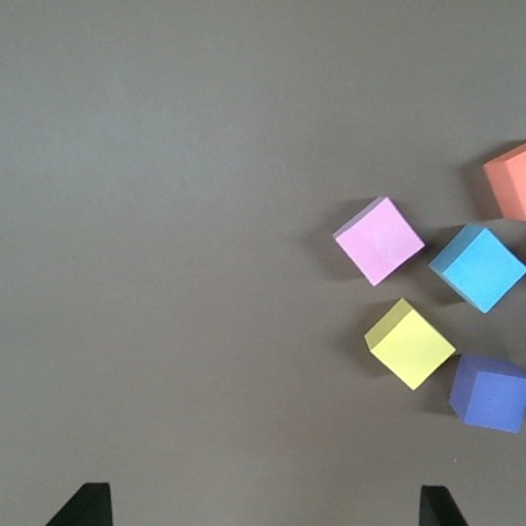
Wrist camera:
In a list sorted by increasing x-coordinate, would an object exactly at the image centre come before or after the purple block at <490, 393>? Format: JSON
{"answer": "before"}

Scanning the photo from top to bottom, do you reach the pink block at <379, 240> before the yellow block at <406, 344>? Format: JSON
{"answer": "yes"}

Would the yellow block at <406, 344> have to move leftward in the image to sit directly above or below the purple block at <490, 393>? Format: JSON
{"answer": "no"}

